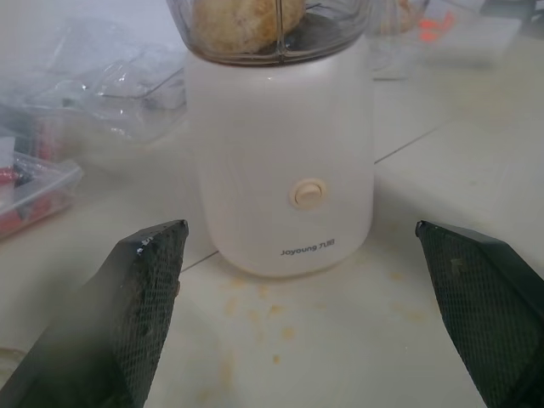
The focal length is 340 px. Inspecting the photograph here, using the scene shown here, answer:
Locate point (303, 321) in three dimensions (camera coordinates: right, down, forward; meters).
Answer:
(0.023, 0.076, 0.219)

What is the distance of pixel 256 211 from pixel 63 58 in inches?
15.11

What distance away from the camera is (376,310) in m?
0.22

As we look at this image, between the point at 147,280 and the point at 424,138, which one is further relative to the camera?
the point at 424,138

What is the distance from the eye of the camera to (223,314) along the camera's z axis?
0.756 feet

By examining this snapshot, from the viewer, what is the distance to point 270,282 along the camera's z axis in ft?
0.81

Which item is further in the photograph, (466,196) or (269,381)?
(466,196)

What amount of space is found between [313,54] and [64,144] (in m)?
0.33

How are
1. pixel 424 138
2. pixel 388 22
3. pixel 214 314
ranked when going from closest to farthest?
pixel 214 314 → pixel 424 138 → pixel 388 22

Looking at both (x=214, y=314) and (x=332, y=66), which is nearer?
(x=332, y=66)

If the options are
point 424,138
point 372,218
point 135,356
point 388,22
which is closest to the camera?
point 135,356

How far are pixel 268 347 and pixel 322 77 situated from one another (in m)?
0.16

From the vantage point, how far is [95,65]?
44.3cm

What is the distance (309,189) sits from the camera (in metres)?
0.20

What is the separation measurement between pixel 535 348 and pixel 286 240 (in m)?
0.17

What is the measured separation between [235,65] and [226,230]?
0.11 meters

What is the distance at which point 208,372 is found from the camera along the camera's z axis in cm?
20.2

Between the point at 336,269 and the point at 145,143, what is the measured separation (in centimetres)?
27.6

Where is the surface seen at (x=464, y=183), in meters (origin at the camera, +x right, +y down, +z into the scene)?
(0.184, -0.020, 0.312)

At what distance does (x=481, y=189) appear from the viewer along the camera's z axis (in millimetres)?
304

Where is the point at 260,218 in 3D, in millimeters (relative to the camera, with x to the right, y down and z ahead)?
(-6, 9, 216)

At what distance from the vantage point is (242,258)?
9.66 inches

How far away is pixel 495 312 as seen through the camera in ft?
0.22
